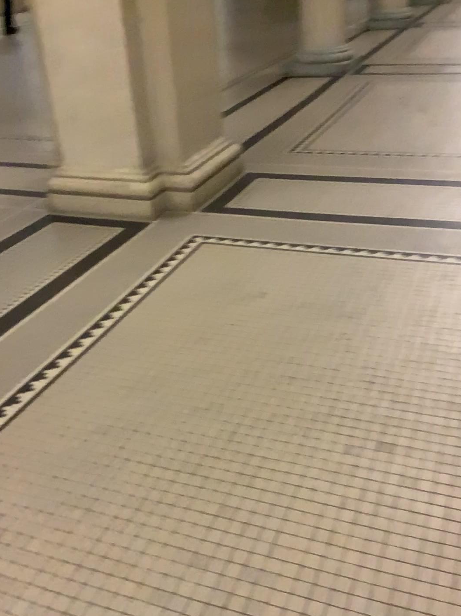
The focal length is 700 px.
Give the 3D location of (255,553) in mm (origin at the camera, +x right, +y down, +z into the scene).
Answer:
(62, 612, 1736)

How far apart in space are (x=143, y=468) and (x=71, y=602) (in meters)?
0.49

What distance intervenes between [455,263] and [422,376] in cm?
98

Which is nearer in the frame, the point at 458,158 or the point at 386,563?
the point at 386,563

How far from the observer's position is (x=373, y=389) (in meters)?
2.34

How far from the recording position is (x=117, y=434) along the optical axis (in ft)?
7.22

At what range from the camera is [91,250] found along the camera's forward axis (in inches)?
143

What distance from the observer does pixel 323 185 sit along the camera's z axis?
4.26 meters

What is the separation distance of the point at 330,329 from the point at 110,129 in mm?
2012

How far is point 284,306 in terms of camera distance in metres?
2.93

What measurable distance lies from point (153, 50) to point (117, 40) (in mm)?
203

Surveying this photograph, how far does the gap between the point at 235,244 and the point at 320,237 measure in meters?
0.43

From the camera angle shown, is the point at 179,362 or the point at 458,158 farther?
the point at 458,158

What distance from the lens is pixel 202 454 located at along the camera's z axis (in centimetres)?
209

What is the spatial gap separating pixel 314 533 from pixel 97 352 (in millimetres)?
1221

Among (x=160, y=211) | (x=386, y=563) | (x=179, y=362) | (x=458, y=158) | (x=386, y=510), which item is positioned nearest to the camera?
(x=386, y=563)

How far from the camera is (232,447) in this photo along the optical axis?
6.93ft

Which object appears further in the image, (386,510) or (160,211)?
(160,211)

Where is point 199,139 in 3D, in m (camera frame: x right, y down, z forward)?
(-0.18, -0.99, 4.15)

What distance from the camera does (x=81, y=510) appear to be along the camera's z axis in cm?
190

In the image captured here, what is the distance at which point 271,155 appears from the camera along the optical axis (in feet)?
15.8

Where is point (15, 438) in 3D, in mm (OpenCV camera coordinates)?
(-685, 415, 2214)

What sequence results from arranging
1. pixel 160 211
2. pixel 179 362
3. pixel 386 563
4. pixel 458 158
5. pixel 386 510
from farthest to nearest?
pixel 458 158, pixel 160 211, pixel 179 362, pixel 386 510, pixel 386 563
